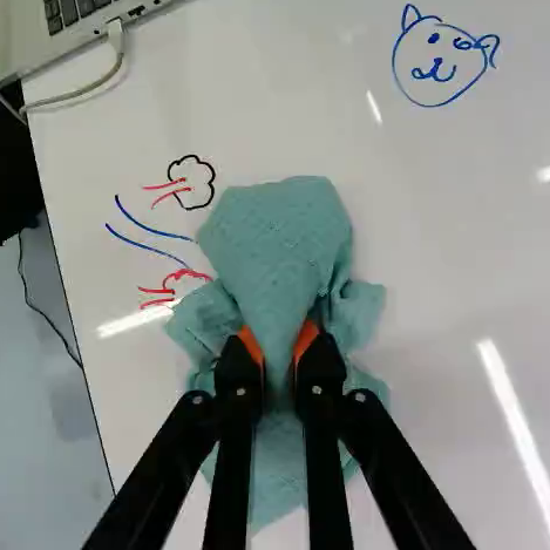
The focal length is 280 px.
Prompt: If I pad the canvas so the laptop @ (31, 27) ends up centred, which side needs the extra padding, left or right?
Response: left

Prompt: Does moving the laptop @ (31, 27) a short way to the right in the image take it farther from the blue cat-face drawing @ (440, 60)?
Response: no

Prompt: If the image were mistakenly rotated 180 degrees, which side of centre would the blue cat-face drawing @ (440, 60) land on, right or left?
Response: left

